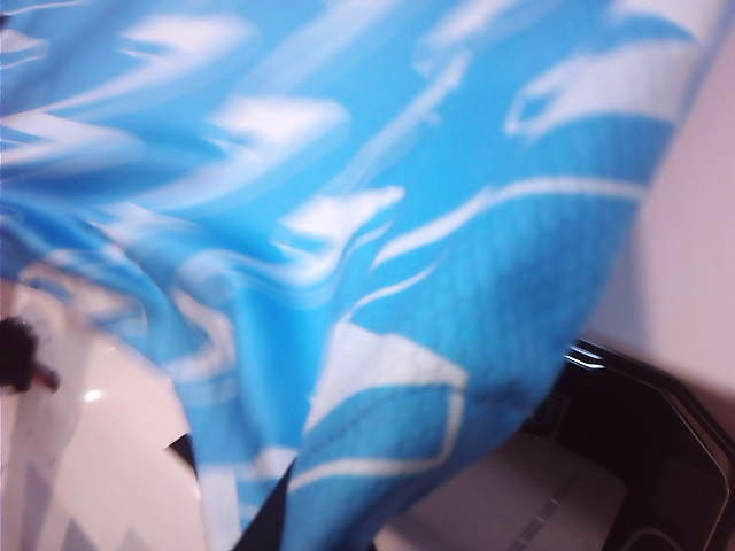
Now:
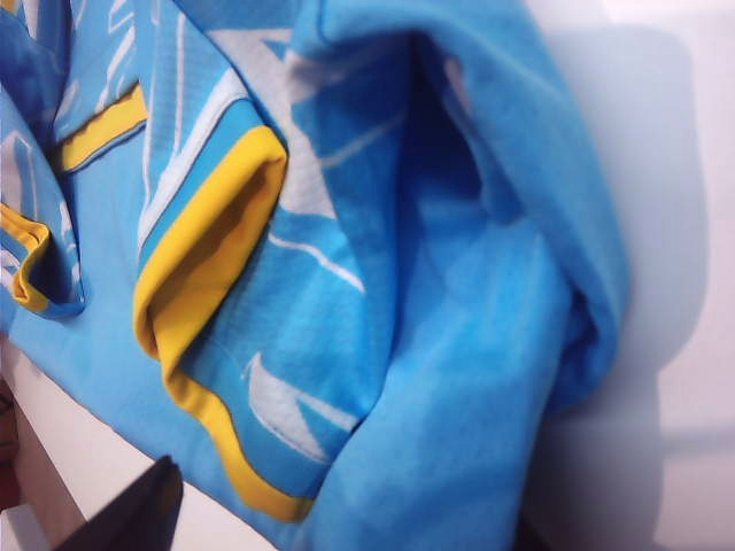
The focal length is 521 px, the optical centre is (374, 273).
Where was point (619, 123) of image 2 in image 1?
out of view
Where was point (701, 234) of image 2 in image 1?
out of view
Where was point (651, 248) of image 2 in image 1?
out of view
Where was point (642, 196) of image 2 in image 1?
out of view
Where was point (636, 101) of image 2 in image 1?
out of view
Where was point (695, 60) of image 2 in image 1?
out of view
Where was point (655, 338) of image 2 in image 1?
out of view
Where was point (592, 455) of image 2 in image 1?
out of view
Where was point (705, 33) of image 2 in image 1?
out of view
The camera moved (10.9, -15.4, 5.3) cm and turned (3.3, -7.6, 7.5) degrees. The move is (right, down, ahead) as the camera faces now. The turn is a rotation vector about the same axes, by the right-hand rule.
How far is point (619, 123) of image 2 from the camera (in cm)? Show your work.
Same point in image 1: out of view, so can't triangulate
Estimated depth ≈ 9.0 cm
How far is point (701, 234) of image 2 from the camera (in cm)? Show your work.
Same point in image 1: out of view, so can't triangulate
Estimated depth ≈ 8.2 cm
